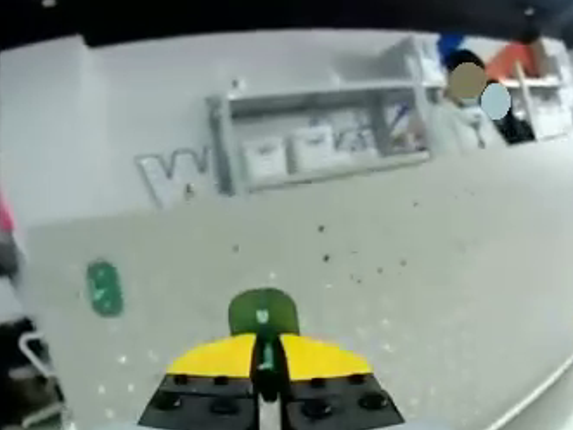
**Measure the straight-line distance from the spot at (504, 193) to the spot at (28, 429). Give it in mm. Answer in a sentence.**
The distance separating the spot at (504, 193) and the spot at (28, 429) is roughly 2303 millimeters.

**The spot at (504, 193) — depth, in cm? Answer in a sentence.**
In this image, the depth of the spot at (504, 193) is roughly 38.1 centimeters.

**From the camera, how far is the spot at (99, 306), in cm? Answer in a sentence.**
In camera coordinates, the spot at (99, 306) has a depth of 25.4 centimeters.

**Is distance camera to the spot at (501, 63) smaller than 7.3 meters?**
Yes.

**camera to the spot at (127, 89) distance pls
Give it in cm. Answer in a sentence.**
The spot at (127, 89) lies at roughly 251.4 centimeters from the camera.

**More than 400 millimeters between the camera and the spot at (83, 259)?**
No.

